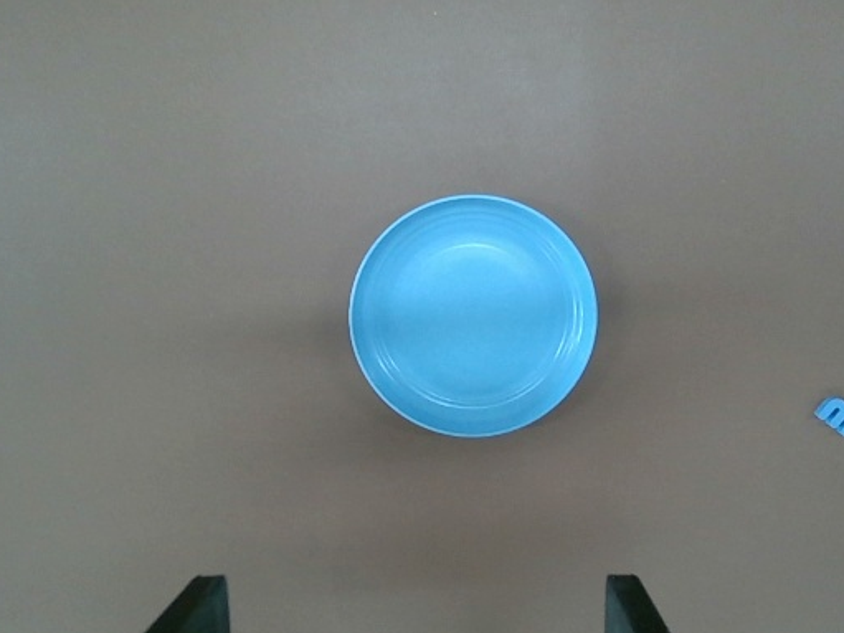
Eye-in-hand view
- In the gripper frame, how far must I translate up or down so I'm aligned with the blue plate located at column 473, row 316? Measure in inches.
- Up 2.2 in.
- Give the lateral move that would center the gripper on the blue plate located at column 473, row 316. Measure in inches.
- Right 0.8 in.
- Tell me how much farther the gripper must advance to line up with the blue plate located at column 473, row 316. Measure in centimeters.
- 36.9 cm.
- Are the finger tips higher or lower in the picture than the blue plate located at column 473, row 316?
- Lower.
